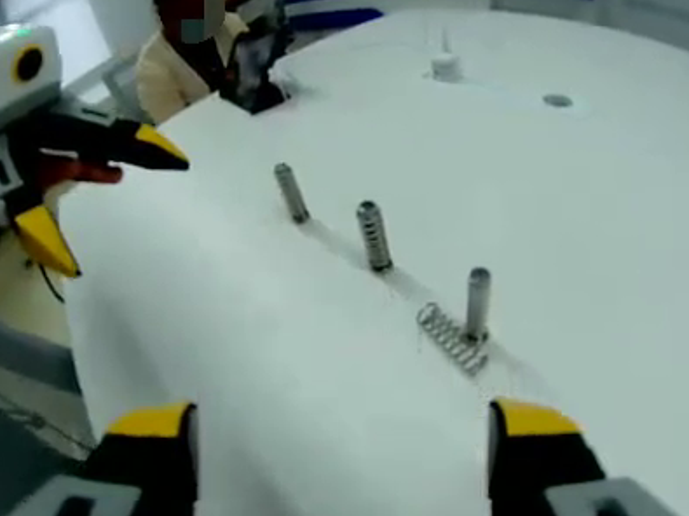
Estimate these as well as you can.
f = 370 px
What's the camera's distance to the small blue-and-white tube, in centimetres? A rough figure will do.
not in the image
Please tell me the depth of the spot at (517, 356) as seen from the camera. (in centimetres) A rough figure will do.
19
